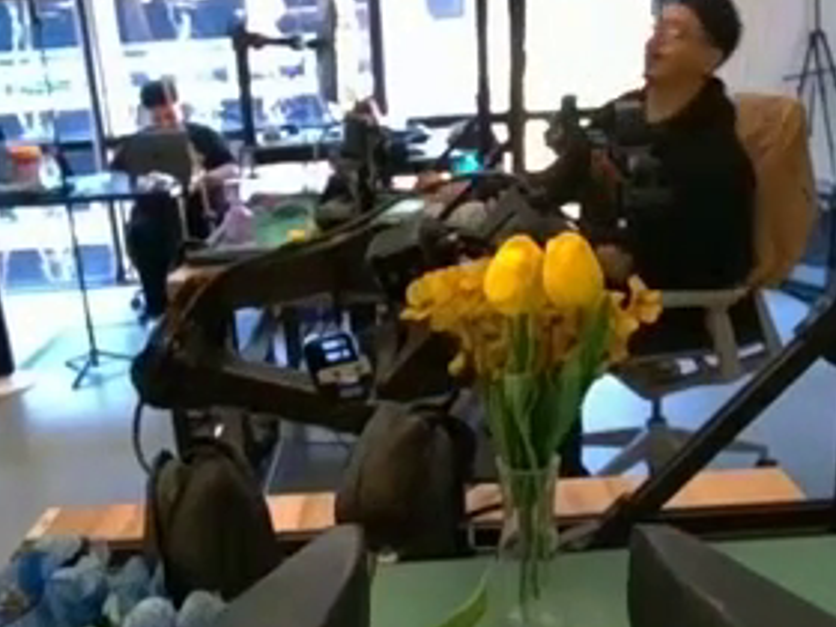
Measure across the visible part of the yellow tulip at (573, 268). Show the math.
Real size ~ 4.9 cm
Opposite edges: (573, 234), (573, 309)
Size in the image = 309 - 234 = 75 px
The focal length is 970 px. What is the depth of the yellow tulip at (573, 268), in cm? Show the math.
Depth = focal length * real size / size in the image = 970 * 4.9 / 75 = 63.4 cm
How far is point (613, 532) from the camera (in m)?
0.818
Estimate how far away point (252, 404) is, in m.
0.841
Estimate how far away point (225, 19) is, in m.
4.246
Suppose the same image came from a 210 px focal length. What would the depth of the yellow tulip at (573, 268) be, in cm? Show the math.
Depth = focal length * real size / size in the image = 210 * 4.9 / 75 = 13.7 cm
